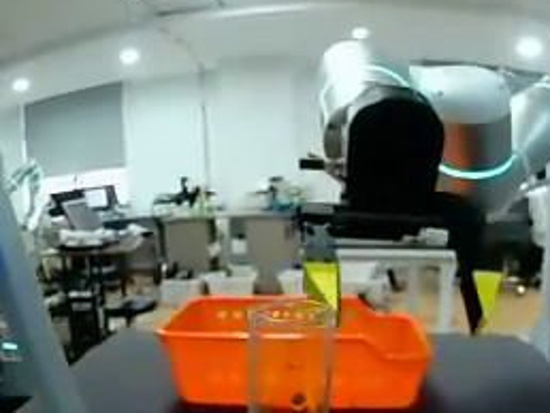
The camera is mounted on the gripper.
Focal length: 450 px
Input: How far does the camera sit from the spot at pixel (x=35, y=120) (m)?
Output: 5.69
Input: Give me the depth of the spot at pixel (x=495, y=60). (in m)
Output: 4.87
Input: Out of the spot at pixel (x=101, y=194) and the spot at pixel (x=474, y=194), which is closer in?
Output: spot at pixel (x=474, y=194)
Input: I'd like the distance from the camera to the spot at pixel (x=254, y=205). (in m)
Output: 4.52
Input: The spot at pixel (x=297, y=103) — depth (m)?
Output: 5.22
Input: how far away is the spot at pixel (x=160, y=158) from the camera in this shot
(in m)
Output: 5.48
